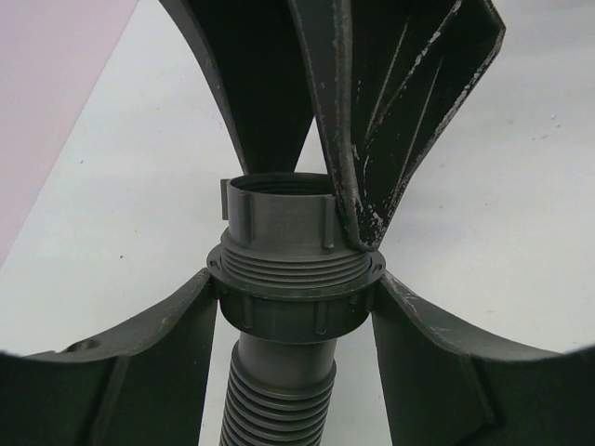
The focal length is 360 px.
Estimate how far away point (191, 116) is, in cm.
45.6
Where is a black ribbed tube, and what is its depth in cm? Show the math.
Location: (282, 411)
Edges: (228, 389), (329, 397)
Size in pixels = √((329 - 228)² + (397 - 389)²) = 101 px
Physical size ≈ 4.1 cm
Depth = focal length · physical size / size in pixels = 360 · 4.1 / 101 = 14.6 cm
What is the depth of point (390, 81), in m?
0.106
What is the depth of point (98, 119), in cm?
54.4
